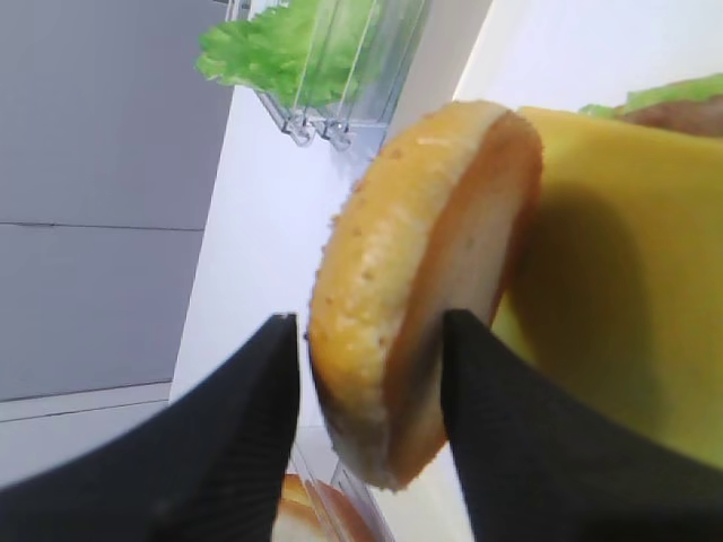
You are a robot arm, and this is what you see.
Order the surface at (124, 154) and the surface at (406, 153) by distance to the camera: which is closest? The surface at (406, 153)
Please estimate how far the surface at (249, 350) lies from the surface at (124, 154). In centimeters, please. Around 84.4 centimeters
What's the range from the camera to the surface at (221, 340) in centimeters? Around 57.4 centimeters
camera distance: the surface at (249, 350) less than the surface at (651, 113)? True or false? True
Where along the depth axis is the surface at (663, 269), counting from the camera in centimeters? Around 13.2 centimeters
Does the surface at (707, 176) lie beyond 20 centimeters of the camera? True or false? False
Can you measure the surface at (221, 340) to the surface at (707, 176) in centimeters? Around 51.4 centimeters
